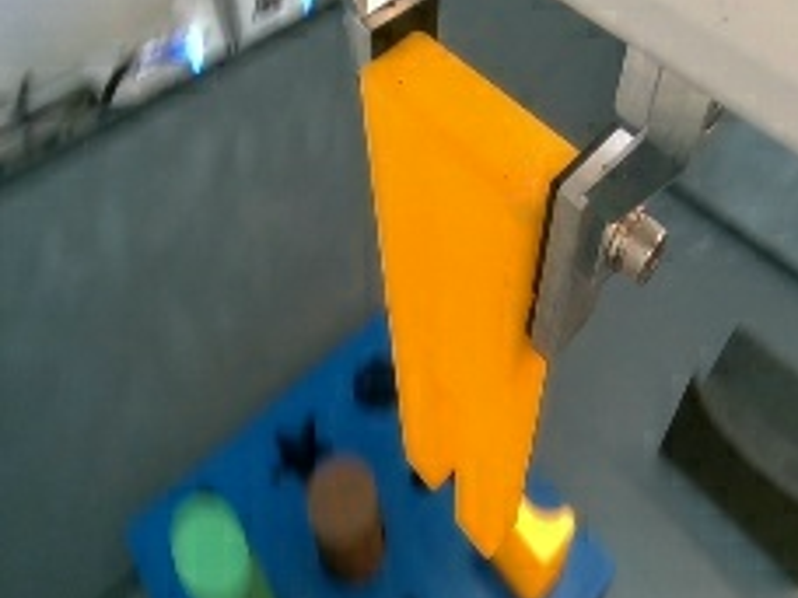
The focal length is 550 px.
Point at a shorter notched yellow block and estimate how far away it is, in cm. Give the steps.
Position in the image: (533, 554)
Opposite edges: (516, 587), (553, 512)
Size in the image = √((553 - 516)² + (587 - 512)²) = 84 px
Real size ≈ 4.6 cm
Depth = focal length · real size / size in the image = 550 · 4.6 / 84 = 30.1 cm
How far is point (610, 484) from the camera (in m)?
0.430
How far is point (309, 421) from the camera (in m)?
0.399
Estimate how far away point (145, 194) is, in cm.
38.8
